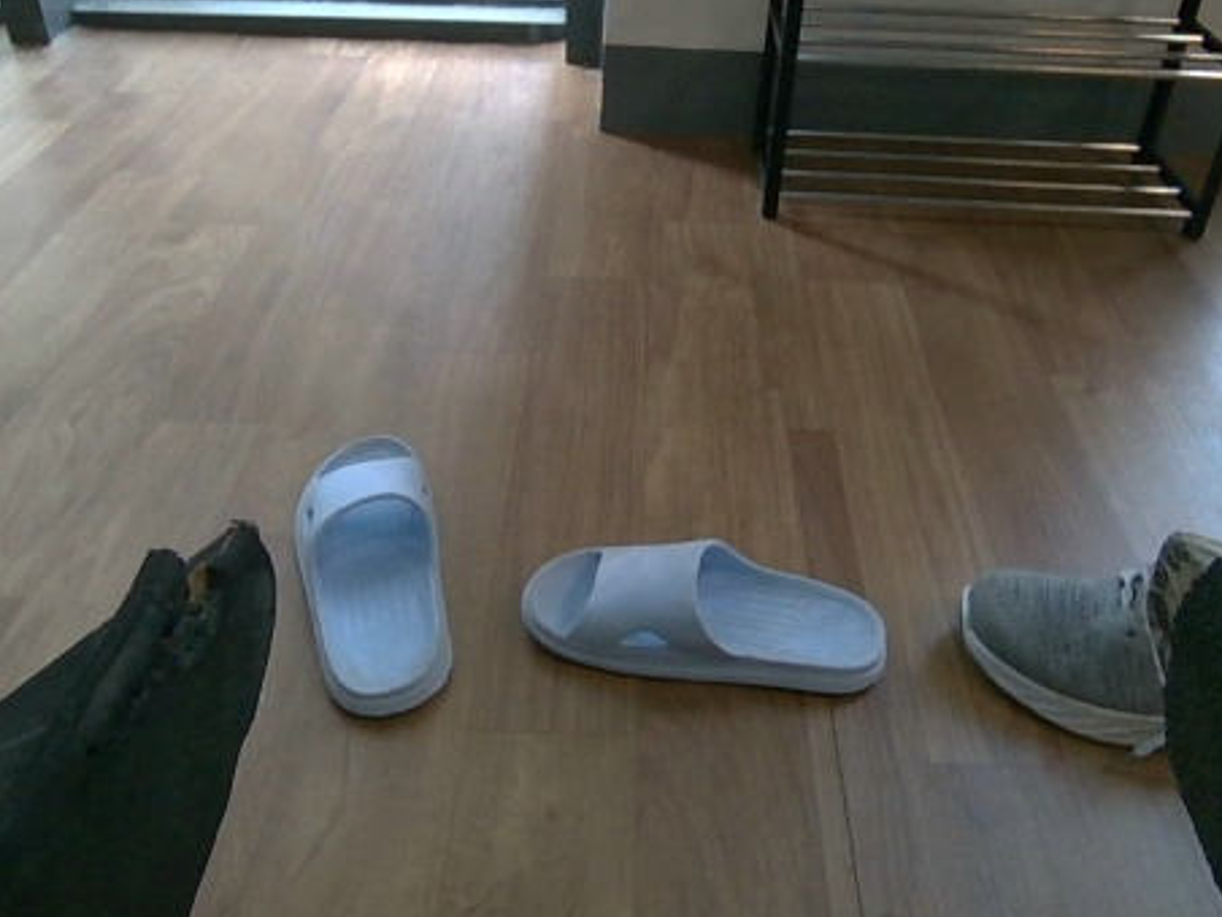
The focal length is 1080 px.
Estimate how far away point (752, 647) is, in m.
0.68
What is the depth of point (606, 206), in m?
1.26
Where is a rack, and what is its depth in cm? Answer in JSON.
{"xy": [1096, 182], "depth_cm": 133.7}
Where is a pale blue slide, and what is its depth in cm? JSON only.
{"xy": [688, 609], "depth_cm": 67.3}
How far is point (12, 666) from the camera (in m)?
0.68
